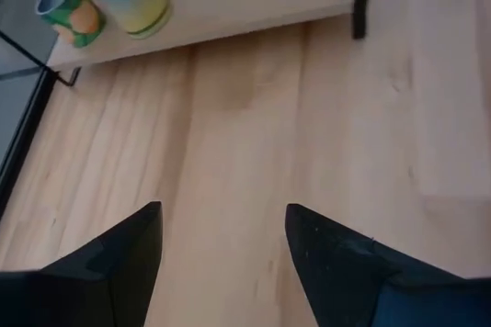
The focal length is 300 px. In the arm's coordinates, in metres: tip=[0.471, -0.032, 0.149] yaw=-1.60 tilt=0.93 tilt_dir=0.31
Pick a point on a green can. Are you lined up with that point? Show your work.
Green can: at (75, 17)
Spot straight below the gripper: (296, 280)
Offset right in the image ~ -0.206 m
Offset up in the image ~ 0.309 m
Image right, in the arm's axes = (cos(yaw), sin(yaw)) = (cos(-1.60), sin(-1.60)) = (-0.029, -1.000)
Image up, in the arm's axes = (-sin(yaw), cos(yaw)) = (1.000, -0.029)
Move = offset right * image right + offset up * image up = -0.206 * (-0.029, -1.000) + 0.309 * (1.000, -0.029) = (0.315, 0.197) m
Goal = tip + move = (0.471, -0.032) + (0.315, 0.197) = (0.786, 0.165) m
Length of the move = sqrt(0.315**2 + 0.197**2) = 0.372 m
Lined up (within 0.02 m)? 0.372 >= 0.02, so no
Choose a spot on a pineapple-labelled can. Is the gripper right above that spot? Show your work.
Pineapple-labelled can: at (141, 15)
Spot straight below the gripper: (296, 280)
Offset right in the image ~ -0.112 m
Offset up in the image ~ 0.270 m
Image right, in the arm's axes = (cos(yaw), sin(yaw)) = (cos(-1.60), sin(-1.60)) = (-0.029, -1.000)
Image up, in the arm's axes = (-sin(yaw), cos(yaw)) = (1.000, -0.029)
Move = offset right * image right + offset up * image up = -0.112 * (-0.029, -1.000) + 0.270 * (1.000, -0.029) = (0.273, 0.104) m
Goal = tip + move = (0.471, -0.032) + (0.273, 0.104) = (0.744, 0.072) m
Length of the move = sqrt(0.273**2 + 0.104**2) = 0.292 m
Lined up (within 0.02 m)? 0.292 >= 0.02, so no
